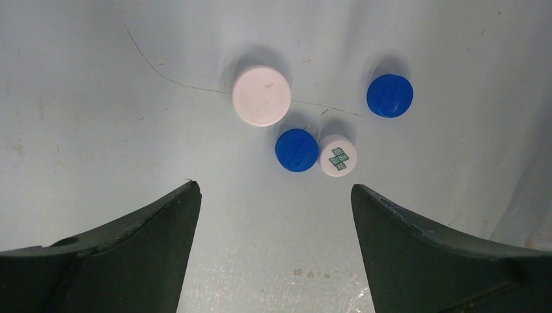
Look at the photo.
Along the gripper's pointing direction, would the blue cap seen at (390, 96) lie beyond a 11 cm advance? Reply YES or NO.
NO
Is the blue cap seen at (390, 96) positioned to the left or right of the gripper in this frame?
right
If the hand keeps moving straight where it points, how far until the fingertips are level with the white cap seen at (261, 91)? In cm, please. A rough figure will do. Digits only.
7
